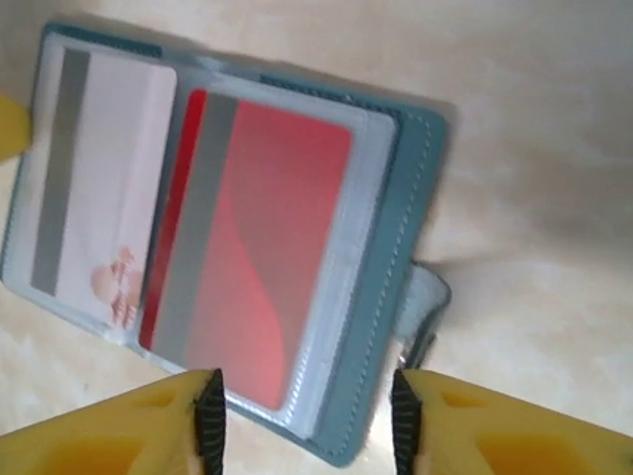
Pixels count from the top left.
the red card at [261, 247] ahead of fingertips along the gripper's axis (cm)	7.7
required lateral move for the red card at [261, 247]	left
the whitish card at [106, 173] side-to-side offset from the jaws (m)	0.067 to the left
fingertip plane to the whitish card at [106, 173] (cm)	10.8
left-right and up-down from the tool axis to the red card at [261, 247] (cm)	1.3 to the left, 2.0 down
